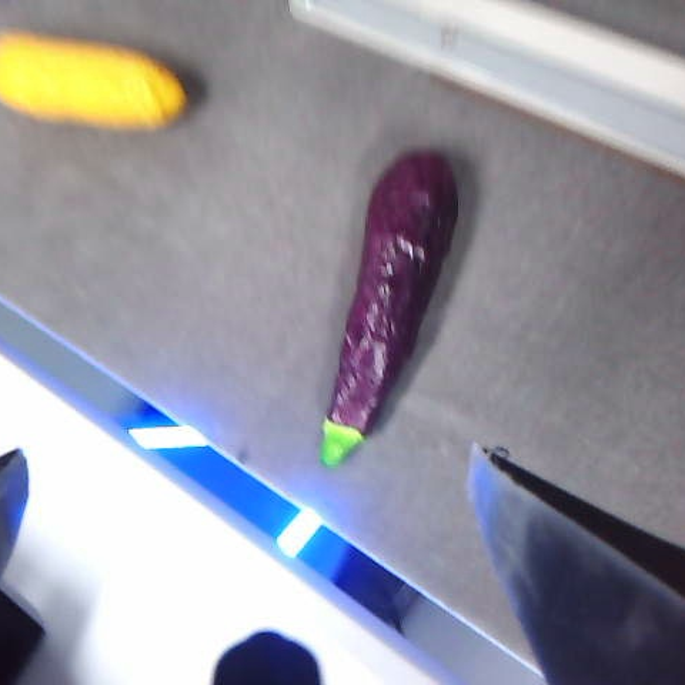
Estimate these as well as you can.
**Question:** right shift needed to reach the corn?
**Answer:** no

**Question:** wrist camera: gripper needs up or down to point at the corn? Reply in plain English.
**Answer:** In this camera frame, the fingers aim at the corn once they move up.

**Question:** side-to-side offset of the eggplant from fingertips
[cm] No need to be exact. Reply in plain English.
**Answer:** The horizontal offset in the image from the tool tip to the eggplant is 6 cm right.

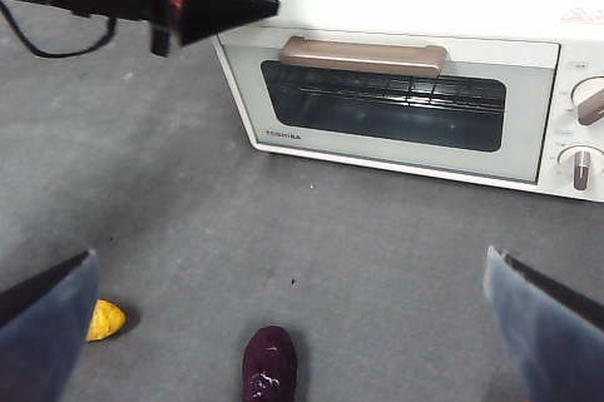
**Question:** right shift needed to reach the eggplant at pixel (266, 383)?
**Answer:** no

**Question:** wrist camera: gripper needs up or down to point at the eggplant at pixel (266, 383)? Reply in plain English.
**Answer:** In this camera frame, the fingers aim at the eggplant at pixel (266, 383) once they move down.

